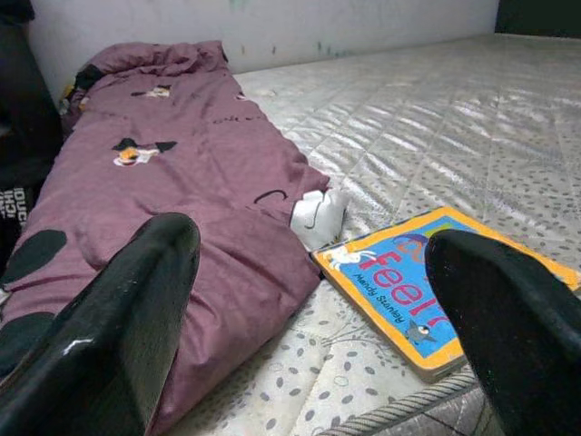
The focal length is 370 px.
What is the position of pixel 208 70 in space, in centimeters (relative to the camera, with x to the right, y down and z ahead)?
(-27.6, -48.8, 123.2)

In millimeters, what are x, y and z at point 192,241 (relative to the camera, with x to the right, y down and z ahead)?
(-26, 7, 98)

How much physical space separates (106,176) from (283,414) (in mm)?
506

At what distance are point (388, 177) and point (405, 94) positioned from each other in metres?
0.466

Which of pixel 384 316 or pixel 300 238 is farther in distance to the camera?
pixel 300 238

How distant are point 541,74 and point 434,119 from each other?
474 millimetres

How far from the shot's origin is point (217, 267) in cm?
29.0

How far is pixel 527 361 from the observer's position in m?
0.065

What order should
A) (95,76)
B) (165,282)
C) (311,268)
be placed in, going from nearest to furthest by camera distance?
(165,282)
(311,268)
(95,76)

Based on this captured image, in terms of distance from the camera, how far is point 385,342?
11.62 inches

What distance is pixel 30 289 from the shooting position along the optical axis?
0.374 m

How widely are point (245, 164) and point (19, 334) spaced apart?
0.356 meters

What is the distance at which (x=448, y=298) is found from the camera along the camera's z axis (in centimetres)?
9.1

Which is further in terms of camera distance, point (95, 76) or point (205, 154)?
point (95, 76)

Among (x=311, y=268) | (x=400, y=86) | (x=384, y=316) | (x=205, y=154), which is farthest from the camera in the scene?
(x=400, y=86)

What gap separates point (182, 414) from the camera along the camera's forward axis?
233 mm

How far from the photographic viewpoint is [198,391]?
236mm

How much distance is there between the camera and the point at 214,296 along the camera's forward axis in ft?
0.864

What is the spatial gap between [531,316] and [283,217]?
32.8cm

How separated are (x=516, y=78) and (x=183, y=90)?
90.0 cm

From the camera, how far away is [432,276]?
99 mm

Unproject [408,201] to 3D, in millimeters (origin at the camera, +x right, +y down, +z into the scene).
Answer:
(153, -20, 483)

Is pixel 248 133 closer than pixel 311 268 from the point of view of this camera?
No
